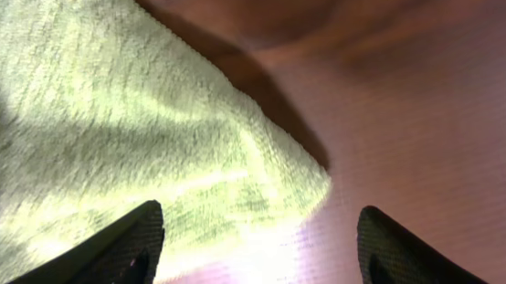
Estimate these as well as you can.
tool-frame planar TCP move to the cloth at x=107, y=120 = Left by 7 cm; up by 1 cm.
approach-axis distance from fingertips to the cloth at x=107, y=120 = 5 cm.
